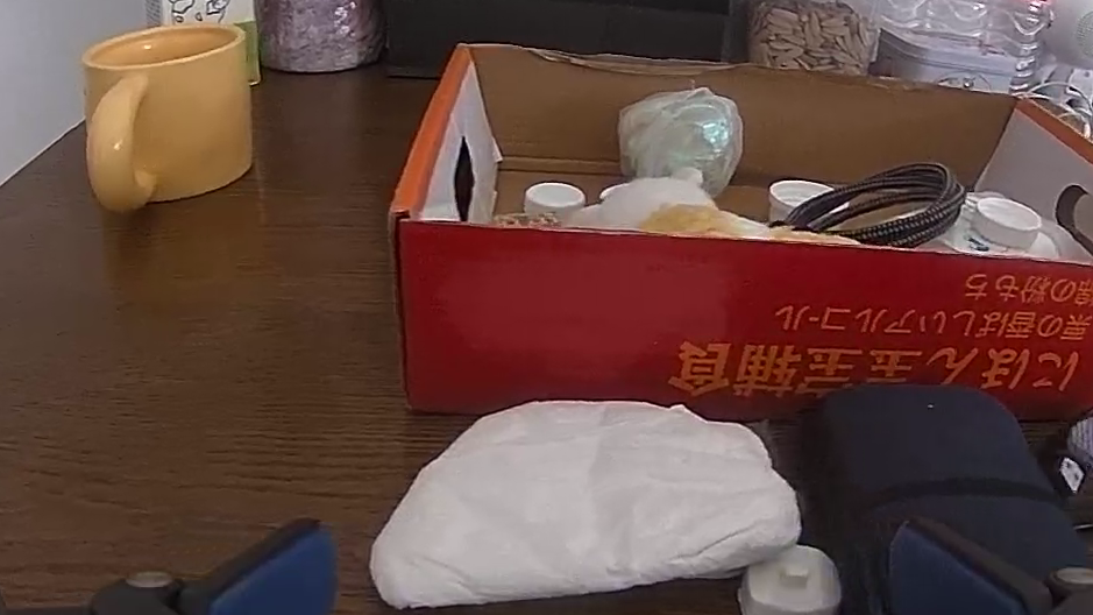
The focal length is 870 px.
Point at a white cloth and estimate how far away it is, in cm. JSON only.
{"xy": [552, 499], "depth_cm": 23.0}
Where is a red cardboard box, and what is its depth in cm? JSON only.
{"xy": [506, 315], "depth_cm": 26.6}
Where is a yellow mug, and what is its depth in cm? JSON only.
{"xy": [164, 93], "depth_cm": 38.9}
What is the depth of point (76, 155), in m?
0.471
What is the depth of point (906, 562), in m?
0.126
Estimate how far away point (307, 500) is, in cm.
24.9
